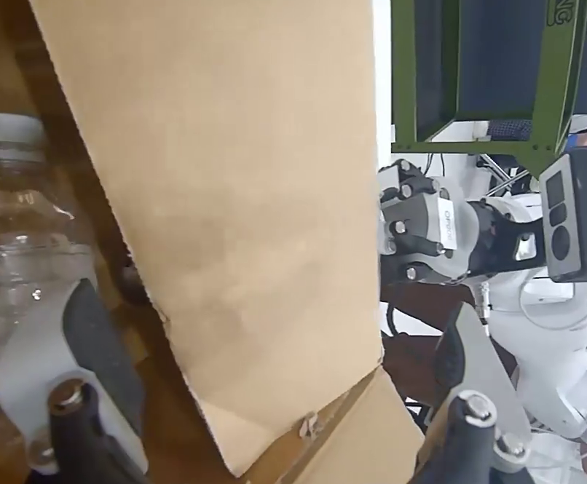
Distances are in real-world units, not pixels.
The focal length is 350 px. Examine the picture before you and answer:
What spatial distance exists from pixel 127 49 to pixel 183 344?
0.346 feet

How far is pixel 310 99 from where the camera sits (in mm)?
149

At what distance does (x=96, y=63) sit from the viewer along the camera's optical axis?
0.103 m

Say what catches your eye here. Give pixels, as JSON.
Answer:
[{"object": "clear plastic bottle", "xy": [12, 229]}]

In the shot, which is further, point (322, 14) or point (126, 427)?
point (322, 14)

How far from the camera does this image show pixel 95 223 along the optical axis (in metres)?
0.219

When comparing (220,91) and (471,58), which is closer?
(220,91)

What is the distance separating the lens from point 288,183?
15.2 centimetres

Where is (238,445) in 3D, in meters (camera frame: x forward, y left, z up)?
(0.166, 0.028, -0.105)

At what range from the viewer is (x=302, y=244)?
0.166 meters

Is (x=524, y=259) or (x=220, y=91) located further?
(x=524, y=259)

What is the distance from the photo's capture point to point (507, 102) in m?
1.126

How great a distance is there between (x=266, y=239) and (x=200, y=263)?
3.1 centimetres

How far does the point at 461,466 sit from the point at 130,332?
0.776 feet

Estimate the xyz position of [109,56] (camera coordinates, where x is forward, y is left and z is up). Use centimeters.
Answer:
(10.4, 5.4, 5.4)

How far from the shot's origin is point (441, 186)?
0.823 feet

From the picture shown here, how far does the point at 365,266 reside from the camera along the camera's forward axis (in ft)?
0.653

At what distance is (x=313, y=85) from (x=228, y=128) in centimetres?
4.3
